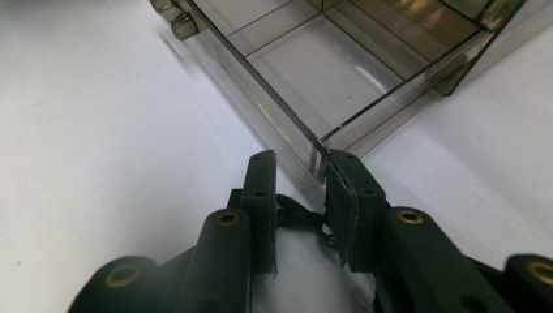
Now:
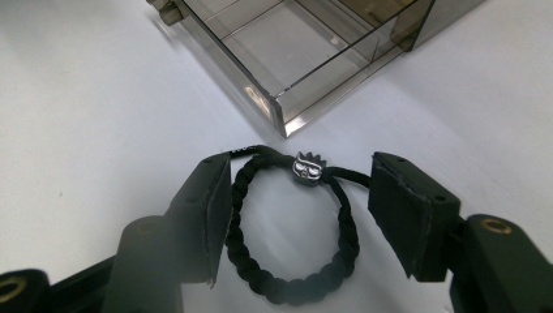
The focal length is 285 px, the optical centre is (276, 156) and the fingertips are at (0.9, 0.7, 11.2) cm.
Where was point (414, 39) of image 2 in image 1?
[456, 83]
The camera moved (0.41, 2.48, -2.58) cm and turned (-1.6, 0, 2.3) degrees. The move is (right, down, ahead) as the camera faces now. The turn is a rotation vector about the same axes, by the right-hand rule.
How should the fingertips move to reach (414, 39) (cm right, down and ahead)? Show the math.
Match in image 1: (456, 83)
Lens distortion: small
With the camera's turn undone = (456, 83) rotated by (1.6, 0, -2.3) degrees = (454, 67)
Disparity in x = 454 − 414 = 40 px
Pixels from centre = 454 − 276 = 178 px
Depth = (focal length × move right − pixels from centre × move ahead) / disparity = (285 × 0.41 − 178 × (-2.58)) / 40 = (116.85 − (-459.24)) / 40 = 576.09 / 40 = 14.4 cm
Right of the camera ≈ 7.1 cm
Down from the camera ≈ -6.0 cm
Offset = (right, down, depth) − fingertips = (7.1, -6.0, 14.4) − (0.9, 0.7, 11.2) = (6.2, -6.7, 3.2) cm
Between the fingers? no
